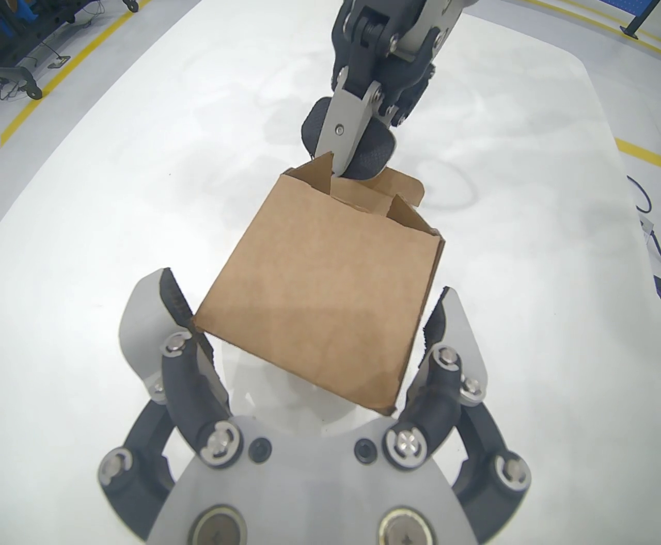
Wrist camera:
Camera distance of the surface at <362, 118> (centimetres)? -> 12.6 centimetres.
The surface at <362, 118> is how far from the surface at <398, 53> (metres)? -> 0.031 metres.
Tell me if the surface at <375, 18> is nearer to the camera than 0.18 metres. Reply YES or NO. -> YES.
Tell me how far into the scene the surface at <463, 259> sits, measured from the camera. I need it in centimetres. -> 19.7 centimetres.
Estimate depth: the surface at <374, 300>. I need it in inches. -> 3.8 inches.
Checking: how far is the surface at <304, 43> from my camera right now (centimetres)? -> 29.2 centimetres.
